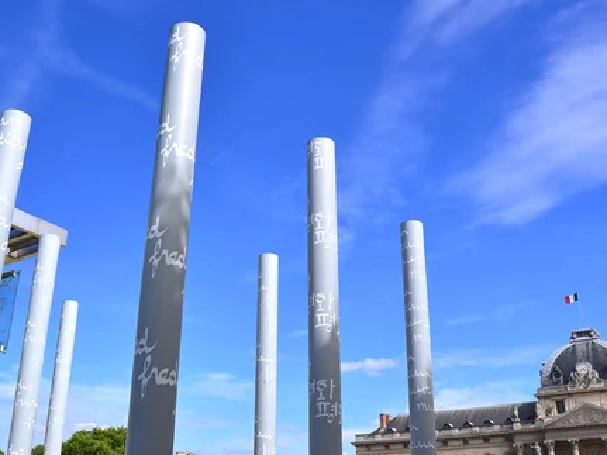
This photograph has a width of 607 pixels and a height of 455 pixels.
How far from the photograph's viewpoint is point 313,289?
15426 mm

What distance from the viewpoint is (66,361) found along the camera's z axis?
2810cm

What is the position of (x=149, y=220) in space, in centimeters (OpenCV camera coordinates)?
(-264, -12, 1120)

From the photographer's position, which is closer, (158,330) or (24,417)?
(158,330)

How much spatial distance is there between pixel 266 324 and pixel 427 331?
22.8ft

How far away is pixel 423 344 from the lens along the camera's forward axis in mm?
19139

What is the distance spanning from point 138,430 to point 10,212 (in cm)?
955

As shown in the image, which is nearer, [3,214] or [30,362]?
[3,214]

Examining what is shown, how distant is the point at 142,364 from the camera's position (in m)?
10.1

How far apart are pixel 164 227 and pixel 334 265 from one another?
561 centimetres

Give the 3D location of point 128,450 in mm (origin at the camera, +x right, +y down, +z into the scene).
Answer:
(-2618, 3335, 9730)

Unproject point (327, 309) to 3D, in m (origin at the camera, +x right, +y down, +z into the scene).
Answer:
(0.54, 1.87, 15.08)

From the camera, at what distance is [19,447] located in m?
21.8

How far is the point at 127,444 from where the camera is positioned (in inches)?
384

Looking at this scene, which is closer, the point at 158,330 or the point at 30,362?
the point at 158,330

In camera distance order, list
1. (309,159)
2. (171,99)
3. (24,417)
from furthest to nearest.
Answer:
(24,417)
(309,159)
(171,99)

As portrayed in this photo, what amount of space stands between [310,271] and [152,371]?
621cm

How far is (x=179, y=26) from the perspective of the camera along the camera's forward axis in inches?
510

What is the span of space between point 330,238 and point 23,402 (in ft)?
45.6

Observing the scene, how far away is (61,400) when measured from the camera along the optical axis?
91.4ft

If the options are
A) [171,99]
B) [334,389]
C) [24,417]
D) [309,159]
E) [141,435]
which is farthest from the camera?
[24,417]

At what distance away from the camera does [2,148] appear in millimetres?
17353

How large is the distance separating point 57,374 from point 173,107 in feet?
65.5
